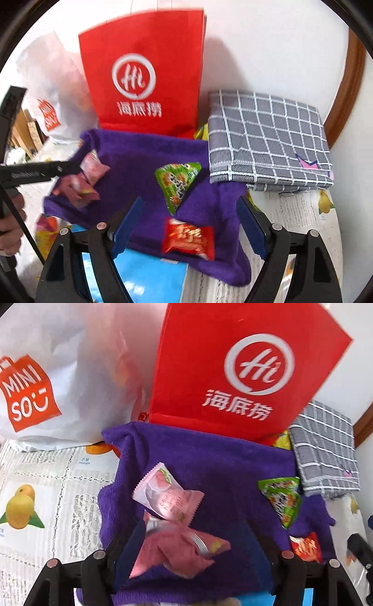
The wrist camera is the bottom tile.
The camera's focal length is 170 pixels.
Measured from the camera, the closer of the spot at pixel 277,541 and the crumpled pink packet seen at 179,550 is the crumpled pink packet seen at 179,550.
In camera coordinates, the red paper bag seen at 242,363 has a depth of 0.167 m.
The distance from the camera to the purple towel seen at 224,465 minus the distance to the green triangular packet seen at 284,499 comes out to 0.055 m.
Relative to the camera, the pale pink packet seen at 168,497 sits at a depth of 0.185 m.
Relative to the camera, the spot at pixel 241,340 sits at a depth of 0.144 m.
